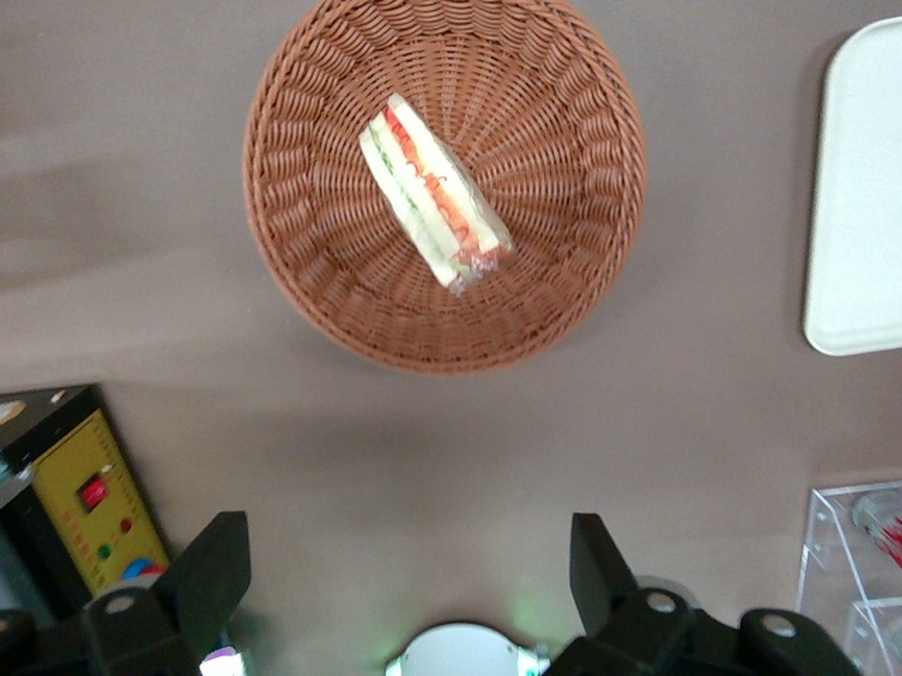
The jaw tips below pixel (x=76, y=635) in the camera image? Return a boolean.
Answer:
false
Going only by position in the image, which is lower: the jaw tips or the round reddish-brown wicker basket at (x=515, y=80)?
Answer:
the jaw tips
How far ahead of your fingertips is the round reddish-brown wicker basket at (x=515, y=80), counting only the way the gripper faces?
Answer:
28.1 cm
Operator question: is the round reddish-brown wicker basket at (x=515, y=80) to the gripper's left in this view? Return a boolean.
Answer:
false
